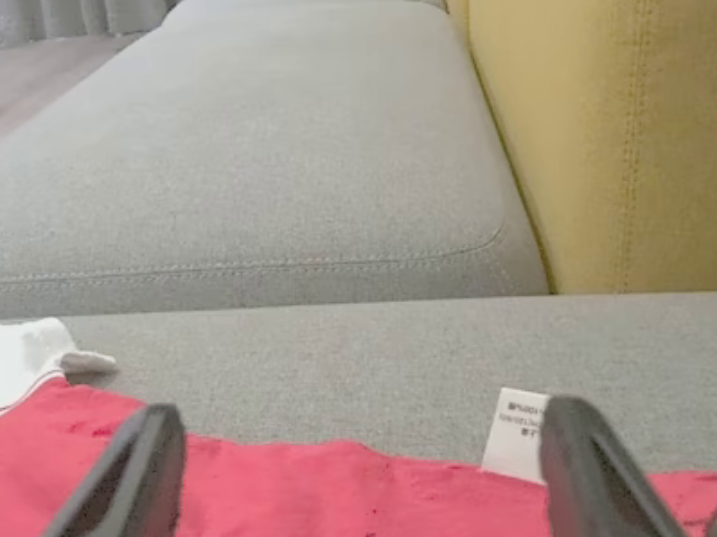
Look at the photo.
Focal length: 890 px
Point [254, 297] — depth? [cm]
It's roughly 64.8 cm from the lens.
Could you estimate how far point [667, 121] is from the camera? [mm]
Somewhere near 553 mm.
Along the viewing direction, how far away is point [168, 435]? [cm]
That's 10.2 cm.
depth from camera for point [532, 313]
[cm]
It's 46.1 cm away.
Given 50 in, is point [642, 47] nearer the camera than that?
Yes
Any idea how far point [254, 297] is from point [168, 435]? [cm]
Looks like 54.8 cm.
